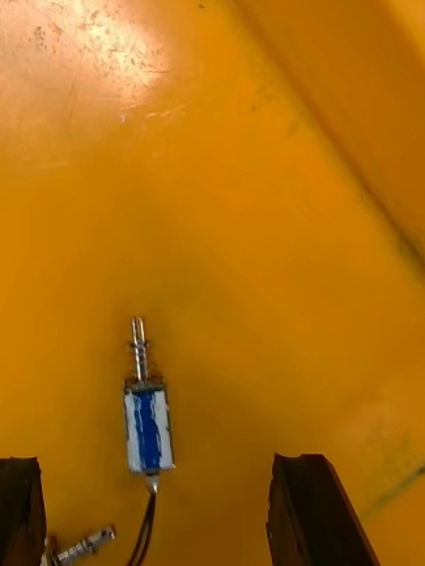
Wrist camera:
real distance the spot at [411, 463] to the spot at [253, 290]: 3.9 inches.
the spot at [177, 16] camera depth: 6.5 inches.
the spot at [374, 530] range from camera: 8.6 inches.
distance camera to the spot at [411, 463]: 8.8 inches.
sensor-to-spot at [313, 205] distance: 7.5 inches.
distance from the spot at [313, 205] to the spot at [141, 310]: 2.9 inches.
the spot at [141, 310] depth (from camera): 7.3 inches.
